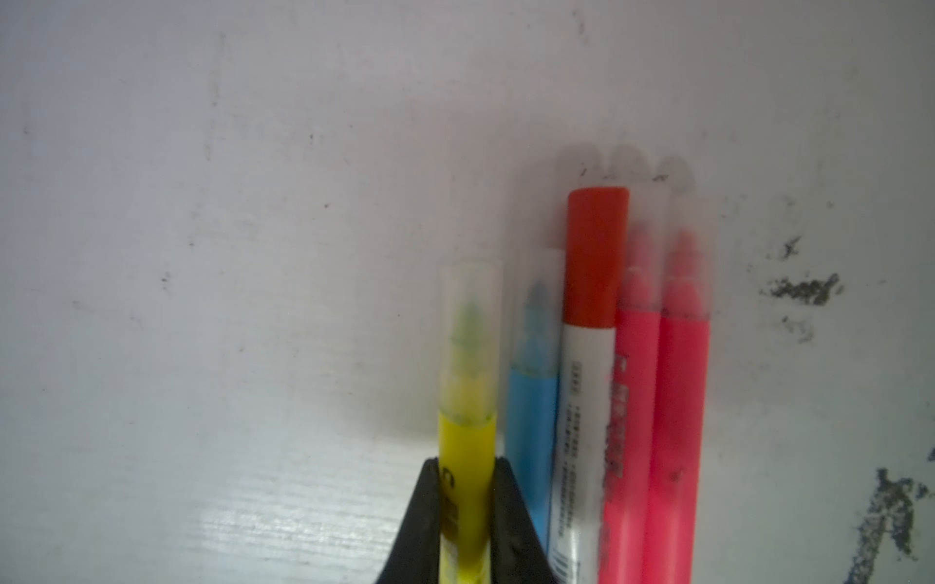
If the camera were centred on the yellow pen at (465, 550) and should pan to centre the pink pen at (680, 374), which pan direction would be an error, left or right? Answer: Left
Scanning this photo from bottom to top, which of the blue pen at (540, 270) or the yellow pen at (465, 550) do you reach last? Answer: The blue pen
